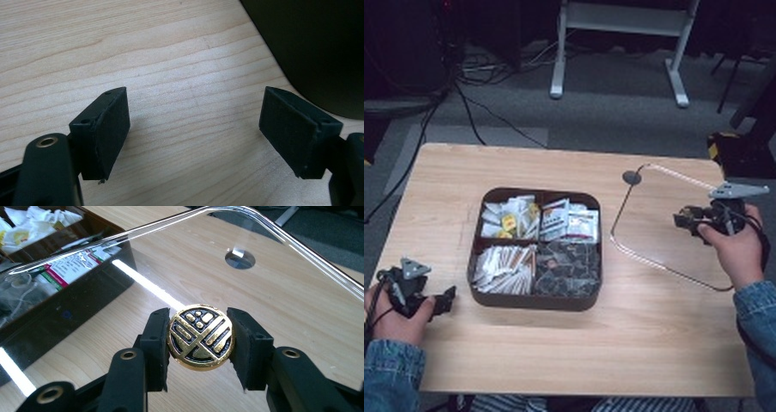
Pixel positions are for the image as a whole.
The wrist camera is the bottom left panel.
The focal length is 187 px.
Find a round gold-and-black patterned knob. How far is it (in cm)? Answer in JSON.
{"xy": [200, 337], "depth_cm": 8.8}
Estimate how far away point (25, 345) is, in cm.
19.5
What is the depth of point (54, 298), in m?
0.193
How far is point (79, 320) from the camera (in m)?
0.237
